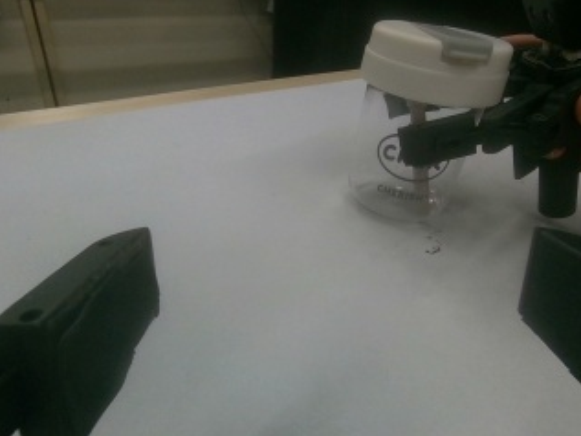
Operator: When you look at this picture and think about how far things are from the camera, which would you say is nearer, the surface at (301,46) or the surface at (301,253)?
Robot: the surface at (301,253)
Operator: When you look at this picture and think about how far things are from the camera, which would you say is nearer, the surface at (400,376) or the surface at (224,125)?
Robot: the surface at (400,376)
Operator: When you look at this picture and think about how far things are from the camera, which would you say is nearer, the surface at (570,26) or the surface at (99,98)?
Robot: the surface at (570,26)
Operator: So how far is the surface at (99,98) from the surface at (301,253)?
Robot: 57.4 in
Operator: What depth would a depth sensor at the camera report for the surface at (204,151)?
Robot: 13.3 in
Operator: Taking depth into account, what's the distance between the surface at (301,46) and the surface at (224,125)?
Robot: 53.3 in
